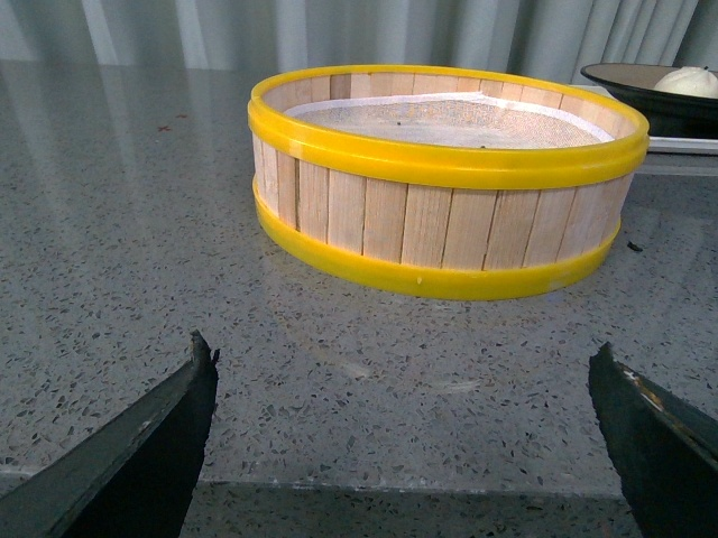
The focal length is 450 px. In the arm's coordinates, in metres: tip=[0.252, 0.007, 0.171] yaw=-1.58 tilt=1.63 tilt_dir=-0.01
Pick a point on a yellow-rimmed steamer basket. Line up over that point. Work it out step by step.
Yellow-rimmed steamer basket: pixel (405, 218)
Spot straight below the gripper: (386, 501)
Gap right in the image ~ 0.010 m
Gap up in the image ~ 0.093 m
Image right, in the arm's axes = (cos(yaw), sin(yaw)) = (cos(-1.58), sin(-1.58)) = (-0.009, -1.000)
Image up, in the arm's axes = (-sin(yaw), cos(yaw)) = (1.000, -0.009)
Move = gap right * image right + gap up * image up = 0.010 * (-0.009, -1.000) + 0.093 * (1.000, -0.009) = (0.093, -0.011) m
Goal = tip + move = (0.252, 0.007) + (0.093, -0.011) = (0.345, -0.004) m
Length of the move = sqrt(0.093**2 + (-0.011)**2) = 0.094 m
Already lined up (within 0.02 m)? 0.094 >= 0.02, so no
